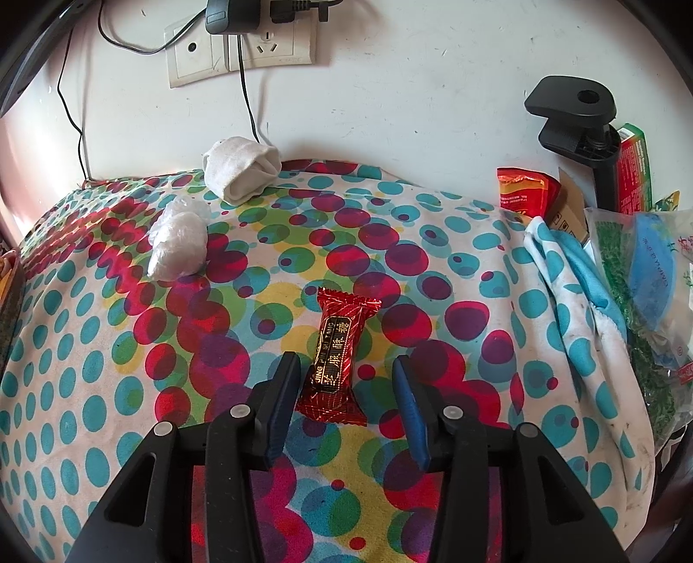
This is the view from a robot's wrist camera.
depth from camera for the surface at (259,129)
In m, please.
0.229 m
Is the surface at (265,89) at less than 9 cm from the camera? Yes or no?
No
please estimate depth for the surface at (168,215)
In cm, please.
15.1 cm
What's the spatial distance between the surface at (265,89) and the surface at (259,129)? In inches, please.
1.8 in
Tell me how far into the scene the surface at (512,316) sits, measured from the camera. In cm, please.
13.8 cm
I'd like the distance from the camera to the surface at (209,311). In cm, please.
14.6 cm
